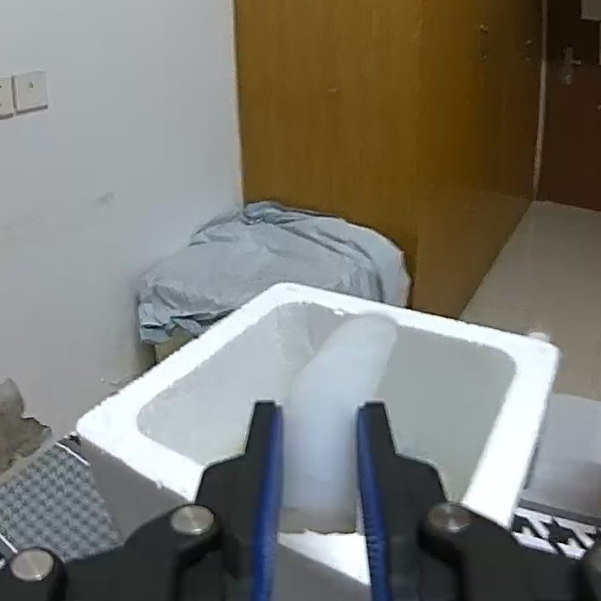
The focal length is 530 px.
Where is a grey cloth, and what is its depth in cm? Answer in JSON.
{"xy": [256, 248], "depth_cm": 146.3}
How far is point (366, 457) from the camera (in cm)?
9.7
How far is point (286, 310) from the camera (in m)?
0.323
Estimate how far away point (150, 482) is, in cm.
18.8
